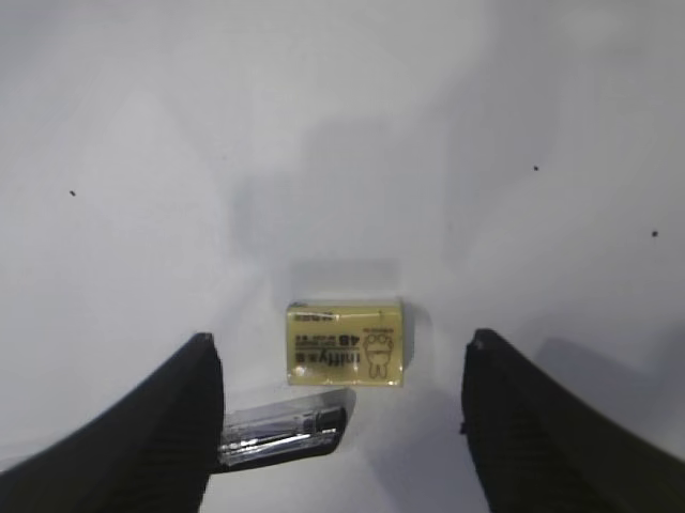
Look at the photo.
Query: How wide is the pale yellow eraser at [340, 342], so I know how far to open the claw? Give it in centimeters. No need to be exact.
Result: 2
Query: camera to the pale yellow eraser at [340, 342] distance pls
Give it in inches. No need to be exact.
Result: 6
